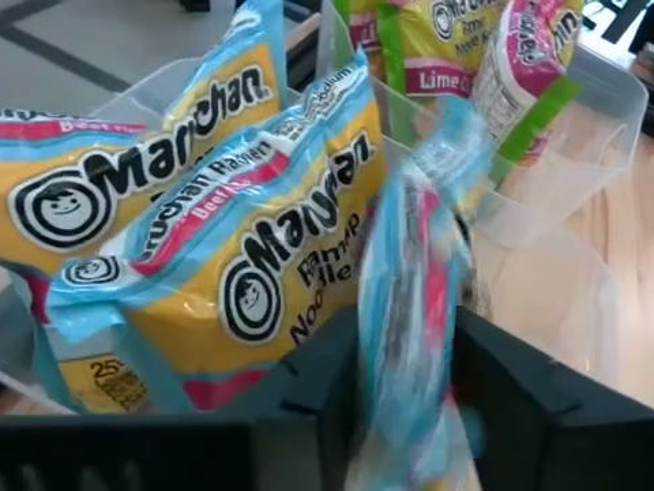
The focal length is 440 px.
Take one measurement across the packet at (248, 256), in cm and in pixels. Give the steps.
Actual size ≈ 10.6 cm
Edge pixels: (120, 354), (382, 154)
Size in pixels = √((382 − 120)² + (354 − 154)²) = 330 px
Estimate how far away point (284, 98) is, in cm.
18.1
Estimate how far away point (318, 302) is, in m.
0.13
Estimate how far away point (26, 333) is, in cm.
17.1
